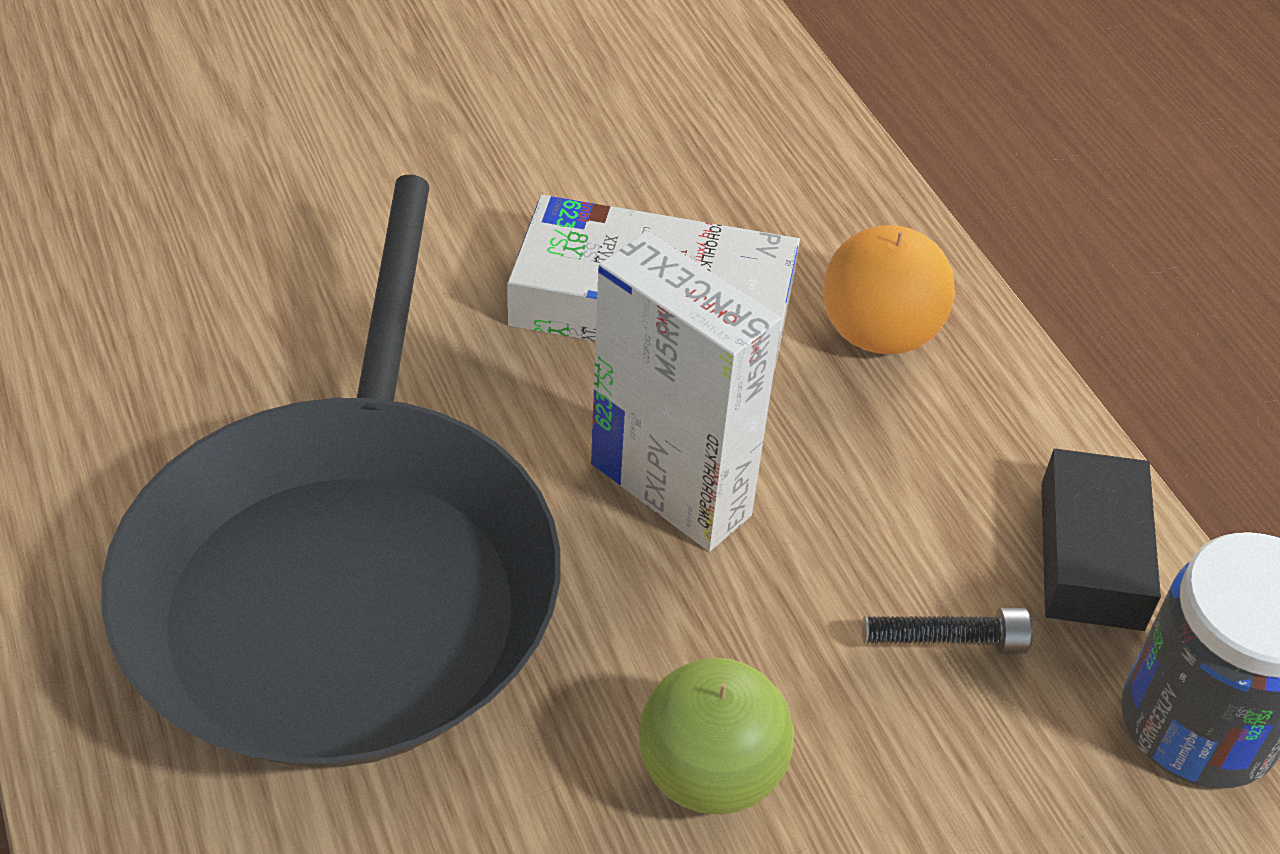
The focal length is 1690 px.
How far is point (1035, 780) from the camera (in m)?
0.881
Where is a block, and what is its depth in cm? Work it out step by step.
Pixel: (1099, 540)
Edges: (1043, 541), (1155, 537)
Size in the image = sqrt((1155 - 1043)^2 + (541 - 537)^2) = 112 px
True size ≈ 6.1 cm
Depth = focal length * true size / size in the image = 1690 * 6.1 / 112 = 92.0 cm
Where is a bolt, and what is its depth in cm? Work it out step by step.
Pixel: (954, 630)
Edges: (862, 631), (1032, 631)
Size in the image = 1032 - 862 = 170 px
True size ≈ 9.2 cm
Depth = focal length * true size / size in the image = 1690 * 9.2 / 170 = 91.5 cm
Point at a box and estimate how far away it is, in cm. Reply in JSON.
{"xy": [680, 387], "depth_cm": 89.8}
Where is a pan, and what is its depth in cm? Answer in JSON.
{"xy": [334, 564], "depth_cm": 94.7}
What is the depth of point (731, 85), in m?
1.262
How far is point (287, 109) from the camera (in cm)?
121.9
